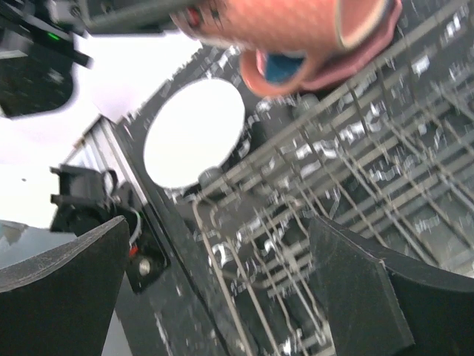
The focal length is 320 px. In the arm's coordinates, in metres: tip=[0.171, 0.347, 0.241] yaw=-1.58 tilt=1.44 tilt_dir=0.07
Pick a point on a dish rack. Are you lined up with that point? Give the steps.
Dish rack: at (405, 159)
Spot straight below the gripper: (341, 301)
Error right in the picture ~ 0.094 m
Error up in the picture ~ 0.130 m
Picture right, in the arm's axes = (cos(yaw), sin(yaw)) = (cos(-1.58), sin(-1.58)) = (-0.009, -1.000)
Picture up, in the arm's axes = (-sin(yaw), cos(yaw)) = (1.000, -0.009)
Move = error right * picture right + error up * picture up = 0.094 * (-0.009, -1.000) + 0.130 * (1.000, -0.009) = (0.129, -0.095) m
Target = tip + move = (0.171, 0.347) + (0.129, -0.095) = (0.300, 0.252) m
Distance to move = sqrt(0.129**2 + (-0.095)**2) = 0.160 m
Lined up (within 0.02 m)? 0.160 >= 0.02, so no
